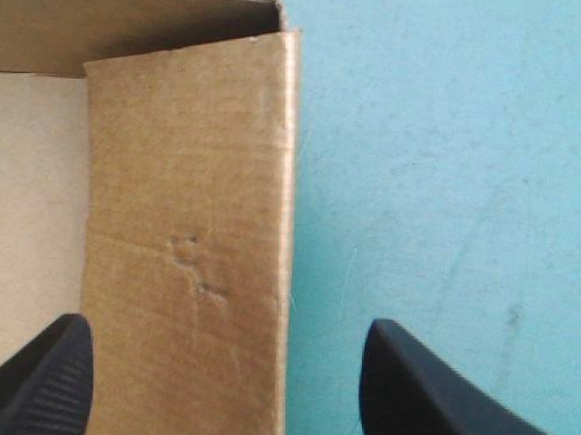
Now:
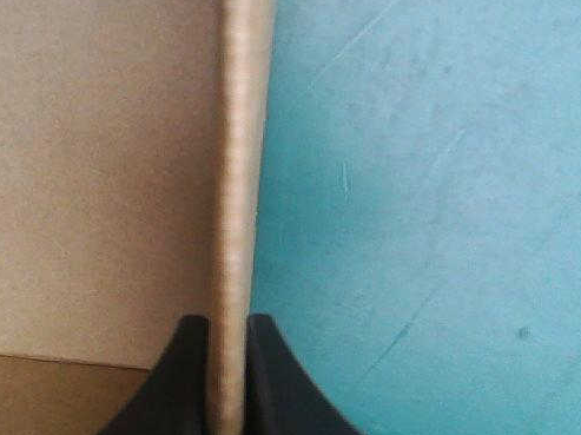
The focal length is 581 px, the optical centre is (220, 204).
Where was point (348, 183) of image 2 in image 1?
[294, 299]
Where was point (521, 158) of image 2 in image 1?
[403, 255]
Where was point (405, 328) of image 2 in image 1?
hidden
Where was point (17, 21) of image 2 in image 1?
[55, 248]
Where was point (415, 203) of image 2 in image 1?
[343, 302]
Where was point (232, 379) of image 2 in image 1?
moved
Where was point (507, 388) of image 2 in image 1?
hidden
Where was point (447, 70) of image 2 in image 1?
[335, 211]
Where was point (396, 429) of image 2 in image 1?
out of view
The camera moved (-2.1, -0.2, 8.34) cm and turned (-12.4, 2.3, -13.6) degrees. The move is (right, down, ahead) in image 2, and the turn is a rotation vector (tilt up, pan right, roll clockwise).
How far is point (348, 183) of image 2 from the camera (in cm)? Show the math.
Same point in image 1: (294, 299)
Lens distortion: small
Without the rotation = (294, 299) rotated by (12.4, -2.3, 13.6) degrees = (260, 185)
Shift in x = 260 - 348 = -88 px
Pixels from centre = 260 - 220 = 40 px
Depth = (focal length · move right - pixels from centre · move ahead) / shift = (581 · (-2.1) - 40 · 8.34) / (-88) = (-1220.1 - 333.6) / (-88) = -1553.7 / (-88) = 17.7 cm
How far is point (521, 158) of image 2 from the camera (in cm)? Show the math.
Same point in image 1: (403, 255)
Lens distortion: small
Without the rotation = (403, 255) rotated by (12.4, -2.3, 13.6) degrees = (375, 169)
Shift in x = 375 - 521 = -146 px
Pixels from centre = 375 - 220 = 155 px
Depth = (focal length · move right - pixels from centre · move ahead) / shift = (581 · (-2.1) - 155 · 8.34) / (-146) = (-1220.1 - 1292.7) / (-146) = -2512.8 / (-146) = 17.2 cm
